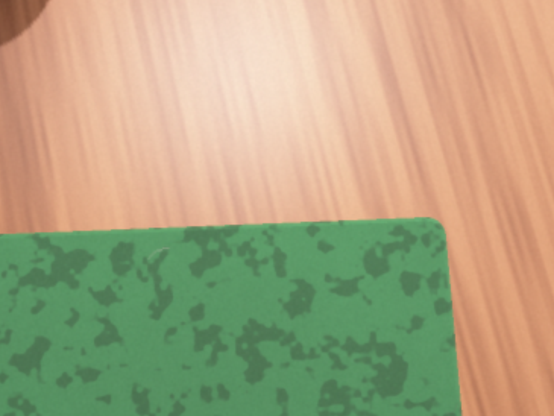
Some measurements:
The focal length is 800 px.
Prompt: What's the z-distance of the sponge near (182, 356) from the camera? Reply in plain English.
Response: Depth: 5.6 inches.

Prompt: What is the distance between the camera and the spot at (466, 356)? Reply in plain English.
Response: Roughly 6.9 inches from the viewpoint.

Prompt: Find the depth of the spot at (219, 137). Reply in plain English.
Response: The depth is 7.3 inches.

